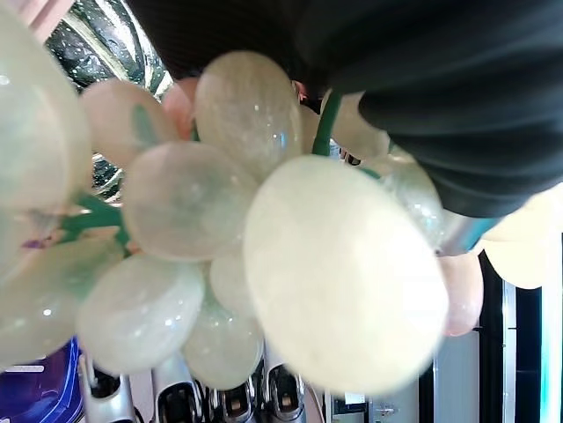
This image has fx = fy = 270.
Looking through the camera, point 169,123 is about 0.064 m away.
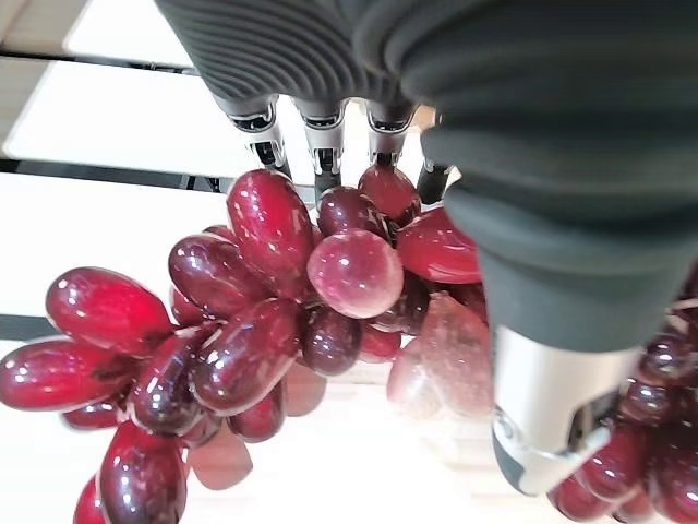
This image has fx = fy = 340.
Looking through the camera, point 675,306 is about 0.081 m away.
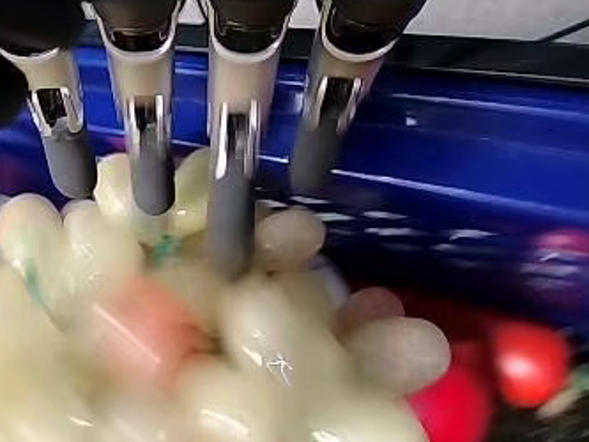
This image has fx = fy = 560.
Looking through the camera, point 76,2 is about 0.063 m away.
